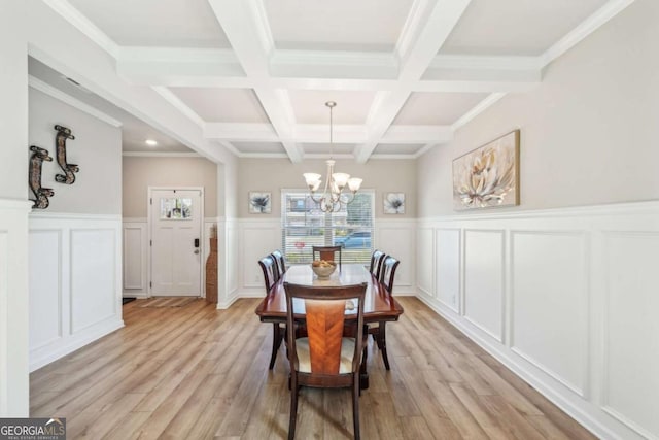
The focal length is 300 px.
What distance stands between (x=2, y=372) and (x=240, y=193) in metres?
4.08

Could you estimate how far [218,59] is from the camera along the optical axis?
7.47 ft

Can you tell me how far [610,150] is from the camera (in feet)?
5.93

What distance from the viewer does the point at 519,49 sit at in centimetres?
223

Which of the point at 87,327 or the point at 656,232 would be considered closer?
the point at 656,232

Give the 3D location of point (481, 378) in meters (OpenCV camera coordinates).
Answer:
(1.30, 1.35, 2.53)

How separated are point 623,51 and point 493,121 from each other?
131 centimetres

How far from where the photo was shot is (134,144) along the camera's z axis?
4.61m

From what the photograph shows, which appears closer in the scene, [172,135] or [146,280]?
[172,135]

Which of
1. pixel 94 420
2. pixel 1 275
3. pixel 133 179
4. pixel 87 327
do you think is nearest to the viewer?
pixel 1 275

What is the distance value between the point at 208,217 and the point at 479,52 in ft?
15.1

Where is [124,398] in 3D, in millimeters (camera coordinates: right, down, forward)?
(-1559, 1352, 2244)

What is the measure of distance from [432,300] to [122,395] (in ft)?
13.0

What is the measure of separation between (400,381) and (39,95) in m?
4.10

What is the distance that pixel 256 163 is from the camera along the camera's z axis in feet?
17.5

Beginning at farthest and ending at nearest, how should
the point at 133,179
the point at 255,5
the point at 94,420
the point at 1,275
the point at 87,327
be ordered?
the point at 133,179 > the point at 87,327 > the point at 94,420 > the point at 255,5 > the point at 1,275

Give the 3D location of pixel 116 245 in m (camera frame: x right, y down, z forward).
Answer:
(-2.67, 0.32, 3.71)

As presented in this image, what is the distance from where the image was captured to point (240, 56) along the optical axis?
2023 millimetres

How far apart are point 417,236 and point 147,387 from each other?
4396 millimetres

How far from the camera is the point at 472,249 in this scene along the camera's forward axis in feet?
11.3

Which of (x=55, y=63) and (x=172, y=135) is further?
(x=172, y=135)

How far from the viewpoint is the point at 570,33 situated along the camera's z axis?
2.02 meters

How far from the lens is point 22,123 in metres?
1.52
